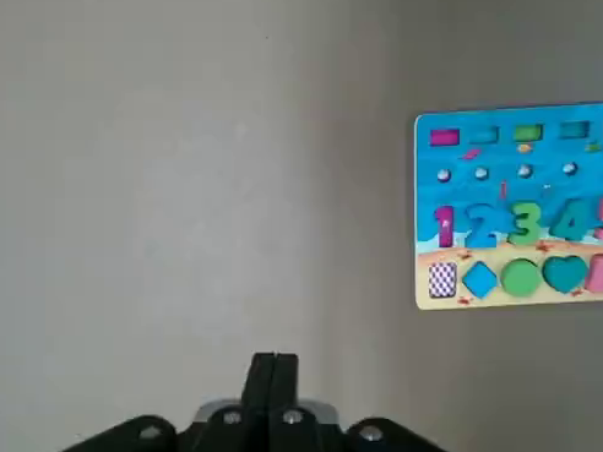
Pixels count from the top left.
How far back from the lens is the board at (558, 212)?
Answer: 41.6 cm
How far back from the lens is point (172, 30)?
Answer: 38.4 cm
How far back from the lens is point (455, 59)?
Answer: 38.7 cm
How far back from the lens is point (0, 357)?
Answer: 46.1 cm
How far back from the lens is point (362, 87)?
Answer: 39.4 cm
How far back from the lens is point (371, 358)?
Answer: 45.6 cm
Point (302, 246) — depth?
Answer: 42.9 cm
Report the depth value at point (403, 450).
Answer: 9.6 cm
